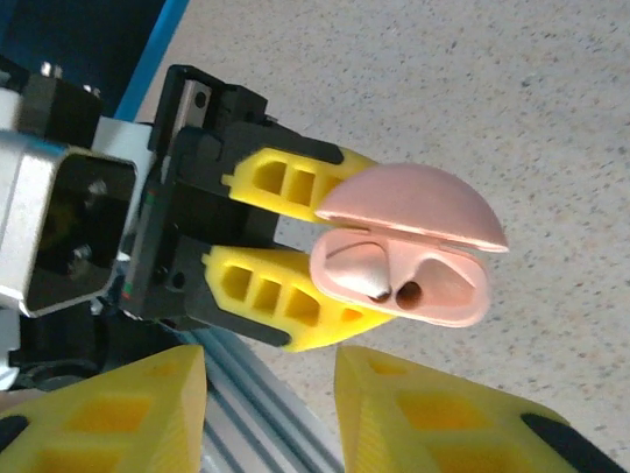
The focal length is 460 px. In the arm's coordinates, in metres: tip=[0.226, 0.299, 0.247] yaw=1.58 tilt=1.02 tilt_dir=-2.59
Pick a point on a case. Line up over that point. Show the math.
Case: at (400, 269)
Spot straight below the gripper: (534, 366)
Gap right in the image ≈ 0.013 m, after correcting for the viewing angle (in raw pixels, the point is left of the landing spot)
Gap up in the image ≈ 0.024 m
Image right, in the arm's axes = (cos(yaw), sin(yaw)) = (cos(1.58), sin(1.58)) = (-0.009, 1.000)
Image up, in the arm's axes = (-sin(yaw), cos(yaw)) = (-1.000, -0.009)
Move = gap right × image right + gap up × image up = 0.013 × (-0.009, 1.000) + 0.024 × (-1.000, -0.009) = (-0.024, 0.013) m
Target = tip + move = (0.226, 0.299) + (-0.024, 0.013) = (0.202, 0.312) m
Distance to move = √((-0.024)² + 0.013²) = 0.027 m
Lined up before the move (within 0.02 m)? 0.027 ≥ 0.02, so no
